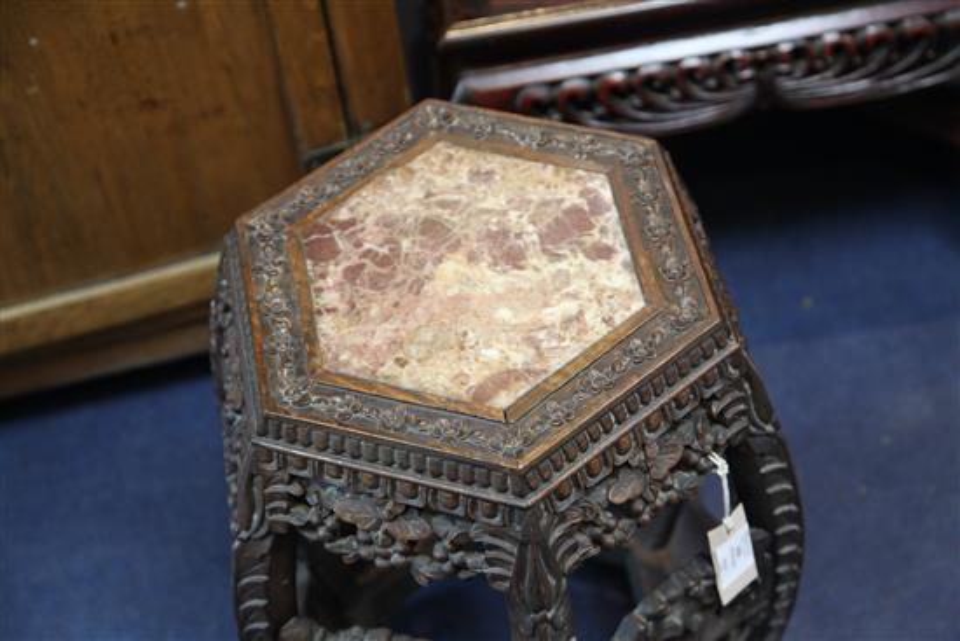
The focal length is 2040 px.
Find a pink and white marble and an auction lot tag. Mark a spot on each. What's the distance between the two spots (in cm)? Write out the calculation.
Pink and white marble: pixel (468, 275), depth ~ 140.6 cm
Auction lot tag: pixel (732, 554), depth ~ 145.6 cm
Offset in the image plane ~ 27.3 cm
Depth offset = 145.6 - 140.6 = 5.0 cm
Straight-line distance = sqrt(offset in the image plane**2 + depth offset**2) = sqrt(27.3**2 + 5.0**2) = 27.8 cm
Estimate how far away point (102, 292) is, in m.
1.788
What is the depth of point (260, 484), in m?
1.367
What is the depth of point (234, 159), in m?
1.763
